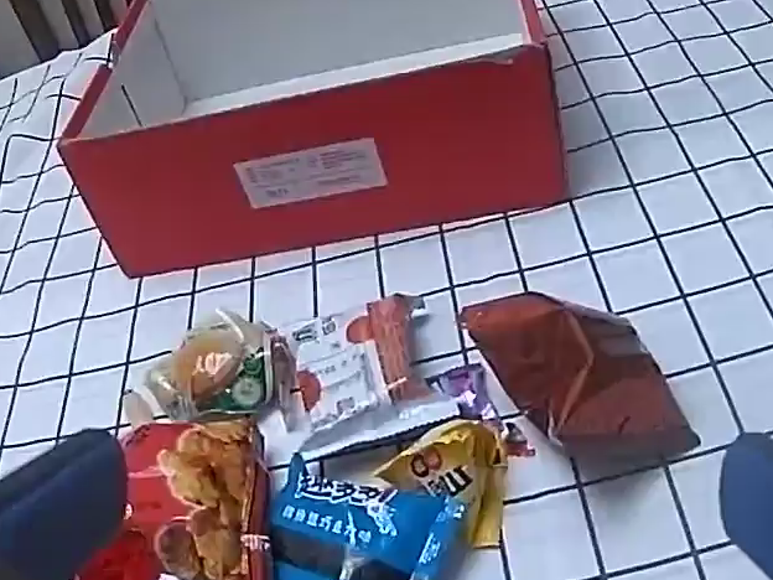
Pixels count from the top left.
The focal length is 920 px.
<question>Grasp planning: width of the brown wrapper near (569,366) in inches?</question>
<answer>2.3</answer>
<question>Which is closest to the camera between the red cardboard box near (375,41) and the brown wrapper near (569,366)?</question>
<answer>brown wrapper</answer>
